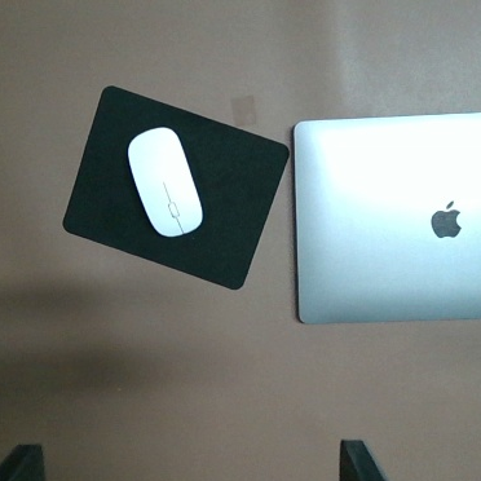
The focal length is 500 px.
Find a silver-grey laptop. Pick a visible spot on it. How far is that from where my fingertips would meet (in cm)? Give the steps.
Where the fingertips would meet: at (195, 453), depth: about 16.4 cm
Silver-grey laptop: at (445, 216), depth: about 51.2 cm
Forward = object depth - fingertip depth = 51.2 - 16.4 = 34.8 cm
Right of the fingertips: about 23.5 cm
Down from the fingertips: about -11.1 cm
Straight-line distance = sqrt(forward^2 + right^2 + down^2) = sqrt(34.8^2 + 23.5^2 + (-11.1)^2) = 43.4 cm
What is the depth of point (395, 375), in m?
0.542
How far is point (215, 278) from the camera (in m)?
0.540
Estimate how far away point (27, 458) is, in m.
0.139
